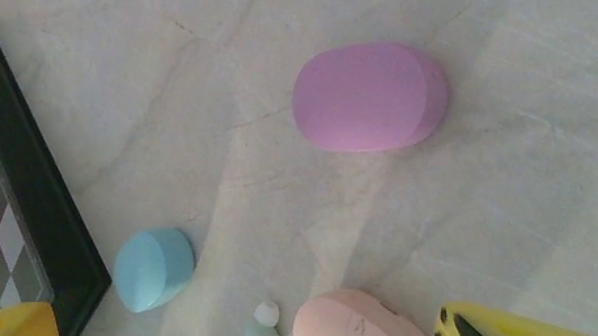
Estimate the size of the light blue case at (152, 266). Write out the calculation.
True span ≈ 4.3 cm
Edges: (141, 231), (165, 302)
Span in pixels = √((165 - 141)² + (302 - 231)²) = 75 px
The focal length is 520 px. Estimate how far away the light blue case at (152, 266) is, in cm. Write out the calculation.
Depth = focal length × true span / span in pixels = 520 × 4.3 / 75 = 29.8 cm
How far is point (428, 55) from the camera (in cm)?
19.9
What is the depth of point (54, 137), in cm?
43.0
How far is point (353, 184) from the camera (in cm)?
22.5
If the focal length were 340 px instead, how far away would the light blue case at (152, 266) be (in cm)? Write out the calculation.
Depth = focal length × true span / span in pixels = 340 × 4.3 / 75 = 19.5 cm
